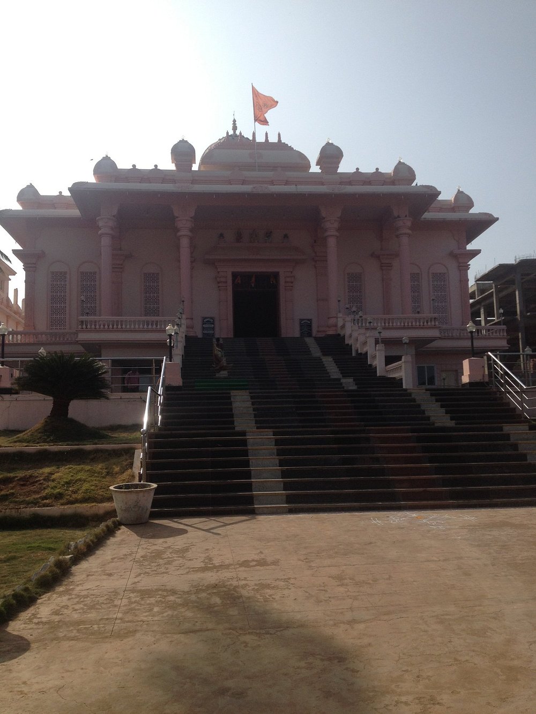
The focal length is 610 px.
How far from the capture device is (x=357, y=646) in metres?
4.01

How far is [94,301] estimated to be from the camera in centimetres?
2573

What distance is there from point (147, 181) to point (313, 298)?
867cm

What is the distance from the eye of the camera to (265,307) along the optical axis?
92.7ft

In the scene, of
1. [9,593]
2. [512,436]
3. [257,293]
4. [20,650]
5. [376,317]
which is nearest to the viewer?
[20,650]

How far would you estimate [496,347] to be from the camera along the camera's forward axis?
2433 centimetres

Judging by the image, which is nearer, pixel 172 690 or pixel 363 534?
pixel 172 690

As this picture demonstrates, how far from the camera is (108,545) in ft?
23.9

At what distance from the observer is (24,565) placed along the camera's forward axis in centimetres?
628

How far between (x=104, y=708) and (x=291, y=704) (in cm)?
99

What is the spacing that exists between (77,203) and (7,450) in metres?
15.1

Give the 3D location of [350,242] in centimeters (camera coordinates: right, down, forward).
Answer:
(362, -502, 2692)

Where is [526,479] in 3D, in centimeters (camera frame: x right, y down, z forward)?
(444, 210, 1051)

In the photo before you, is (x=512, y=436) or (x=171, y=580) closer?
(x=171, y=580)

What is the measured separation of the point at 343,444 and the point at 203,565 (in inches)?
231

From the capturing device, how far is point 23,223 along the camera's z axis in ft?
83.6

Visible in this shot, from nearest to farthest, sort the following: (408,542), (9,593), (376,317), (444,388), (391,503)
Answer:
(9,593)
(408,542)
(391,503)
(444,388)
(376,317)

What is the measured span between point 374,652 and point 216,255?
23.0 meters

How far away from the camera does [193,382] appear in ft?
55.9

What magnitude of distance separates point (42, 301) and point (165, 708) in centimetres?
2437

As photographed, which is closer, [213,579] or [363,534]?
[213,579]

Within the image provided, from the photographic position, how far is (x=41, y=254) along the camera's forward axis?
25.5 m

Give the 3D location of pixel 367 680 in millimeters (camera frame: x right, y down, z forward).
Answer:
(571, 1860, 3516)
